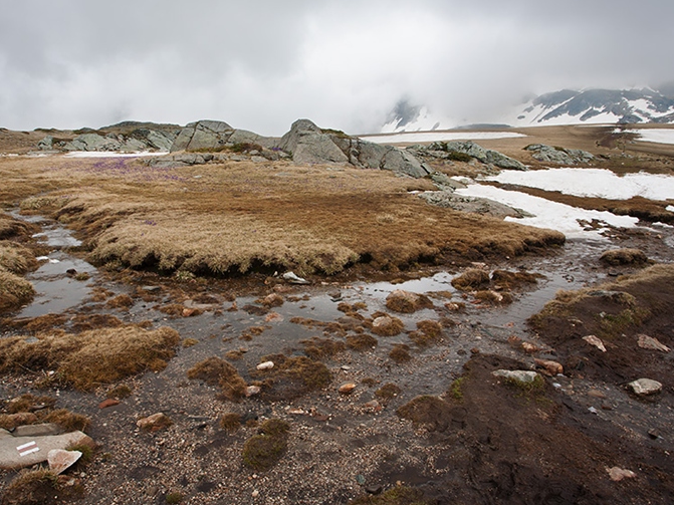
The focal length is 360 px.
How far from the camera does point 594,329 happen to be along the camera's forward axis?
1556 centimetres

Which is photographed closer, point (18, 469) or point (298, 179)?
point (18, 469)

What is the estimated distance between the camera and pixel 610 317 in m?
16.5

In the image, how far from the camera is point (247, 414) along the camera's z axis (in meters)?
9.76

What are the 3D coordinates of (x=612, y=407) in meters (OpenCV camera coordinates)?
(7.59, 4.33, 11.32)

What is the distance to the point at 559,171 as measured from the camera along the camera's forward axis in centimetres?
6828

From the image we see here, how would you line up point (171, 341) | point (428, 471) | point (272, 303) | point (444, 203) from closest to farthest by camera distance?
point (428, 471), point (171, 341), point (272, 303), point (444, 203)

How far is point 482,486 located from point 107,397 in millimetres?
9659

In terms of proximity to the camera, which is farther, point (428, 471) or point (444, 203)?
point (444, 203)

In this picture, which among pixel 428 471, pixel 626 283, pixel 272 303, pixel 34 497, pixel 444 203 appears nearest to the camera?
pixel 34 497

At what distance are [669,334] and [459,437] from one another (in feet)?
38.9

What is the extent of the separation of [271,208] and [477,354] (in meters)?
26.2

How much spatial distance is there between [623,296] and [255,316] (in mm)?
16286

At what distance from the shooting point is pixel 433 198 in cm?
4425

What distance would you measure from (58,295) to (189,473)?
1343cm

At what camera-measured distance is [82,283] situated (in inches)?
698

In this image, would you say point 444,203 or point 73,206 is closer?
point 73,206

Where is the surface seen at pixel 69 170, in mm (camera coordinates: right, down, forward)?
(-48390, -14897, 60196)

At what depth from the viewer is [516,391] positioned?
1163 cm

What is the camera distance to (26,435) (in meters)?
7.67

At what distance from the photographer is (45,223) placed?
98.0 feet

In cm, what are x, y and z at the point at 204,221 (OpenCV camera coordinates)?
(-1084, -252, 2836)

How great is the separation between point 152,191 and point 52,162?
46.0 meters
